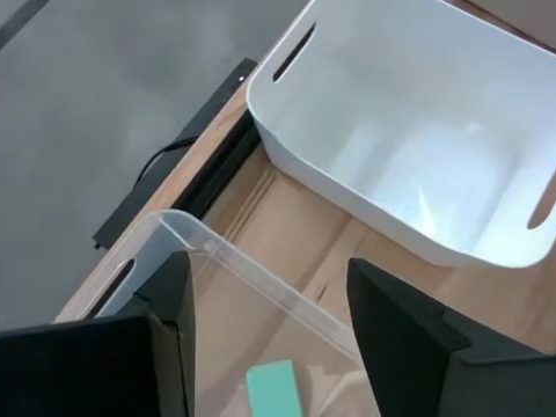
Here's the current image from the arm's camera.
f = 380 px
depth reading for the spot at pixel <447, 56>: 27.8 centimetres.
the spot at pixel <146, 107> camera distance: 125.7 centimetres.
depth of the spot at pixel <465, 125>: 31.1 centimetres.
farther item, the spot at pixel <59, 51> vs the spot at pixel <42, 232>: The spot at pixel <59, 51>.
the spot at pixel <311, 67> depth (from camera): 31.2 centimetres.
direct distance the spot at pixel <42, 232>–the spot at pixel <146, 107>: 52.0 centimetres.
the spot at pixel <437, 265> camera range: 28.2 centimetres.
